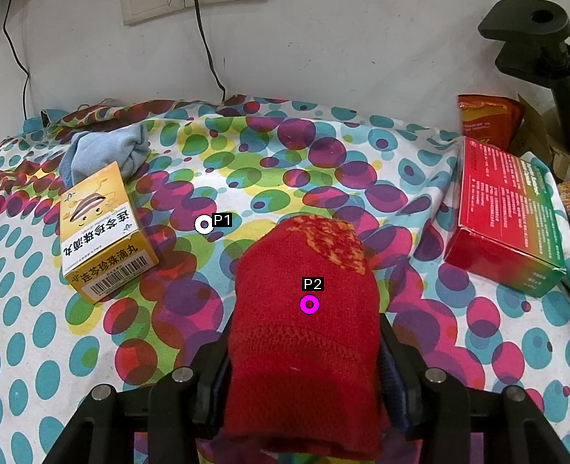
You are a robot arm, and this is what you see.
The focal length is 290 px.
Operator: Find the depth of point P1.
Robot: 169 millimetres
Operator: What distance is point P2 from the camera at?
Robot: 85 millimetres
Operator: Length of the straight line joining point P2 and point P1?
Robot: 104 millimetres
